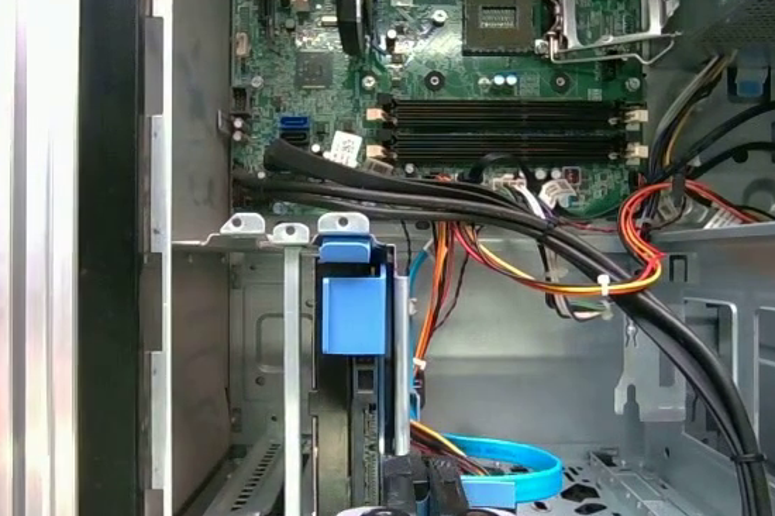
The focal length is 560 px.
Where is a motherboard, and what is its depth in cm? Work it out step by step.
Location: (389, 51)
Edge pixels: (232, 59), (641, 65)
Apparent span = sqrt((641 - 232)^2 + (65 - 59)^2) = 409 px
Actual span ≈ 24.5 cm
Distance = focal length * actual span / apparent span = 560 * 24.5 / 409 = 33.5 cm
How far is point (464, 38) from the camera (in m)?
0.33
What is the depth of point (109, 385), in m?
0.17
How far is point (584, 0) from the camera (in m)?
0.33
